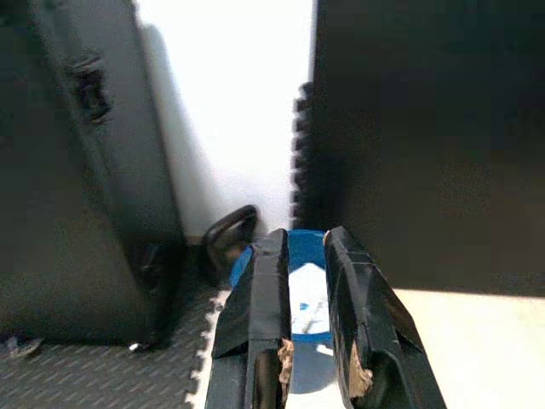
Prompt: Between the surface at (182, 40) and the surface at (117, 262), which is further from where the shot was taken?
Response: Farther: the surface at (182, 40)

Prompt: how far is it the surface at (301, 142) to the surface at (100, 196)
Response: Roughly 45.3 centimeters in a straight line.

Prompt: I need to know which of the surface at (301, 142) and the surface at (100, 196) is farther from the camera.
Response: The surface at (301, 142) is further.

Prompt: Quick one: the surface at (119, 233) or the surface at (457, 299), which is farther out from the camera?
Response: That would be the surface at (457, 299).

Prompt: Say the depth of the surface at (181, 89).
Response: About 86.2 centimeters.

